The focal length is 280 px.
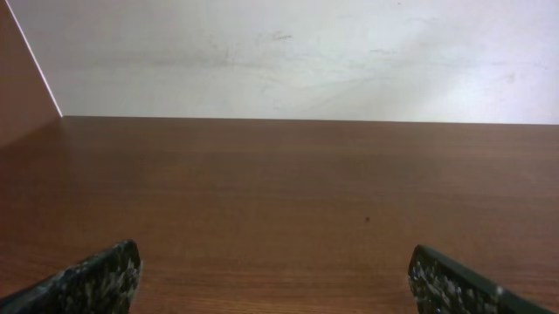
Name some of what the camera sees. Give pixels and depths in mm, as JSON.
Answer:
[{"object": "pale wall", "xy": [306, 52], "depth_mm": 557}]

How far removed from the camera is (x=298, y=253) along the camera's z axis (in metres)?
0.31

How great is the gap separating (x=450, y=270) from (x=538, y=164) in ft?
1.77

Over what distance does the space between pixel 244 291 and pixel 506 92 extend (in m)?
0.63

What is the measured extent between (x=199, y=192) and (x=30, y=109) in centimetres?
46.7

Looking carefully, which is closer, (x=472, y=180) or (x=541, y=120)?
(x=472, y=180)

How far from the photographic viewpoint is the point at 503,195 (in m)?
0.39

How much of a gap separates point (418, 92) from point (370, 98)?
97mm

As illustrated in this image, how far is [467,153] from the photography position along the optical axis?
493 millimetres

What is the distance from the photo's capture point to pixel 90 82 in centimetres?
61.8

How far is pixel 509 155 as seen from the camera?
483mm

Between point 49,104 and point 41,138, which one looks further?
point 49,104

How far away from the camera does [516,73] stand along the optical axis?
54.7 centimetres

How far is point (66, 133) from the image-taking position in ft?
1.90

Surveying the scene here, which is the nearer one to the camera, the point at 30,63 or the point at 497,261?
the point at 497,261

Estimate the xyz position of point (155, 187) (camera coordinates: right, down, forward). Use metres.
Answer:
(-0.183, 0.045, 0.414)

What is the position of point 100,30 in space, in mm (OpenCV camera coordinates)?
(-359, -254, 561)

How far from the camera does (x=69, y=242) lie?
1.064 feet
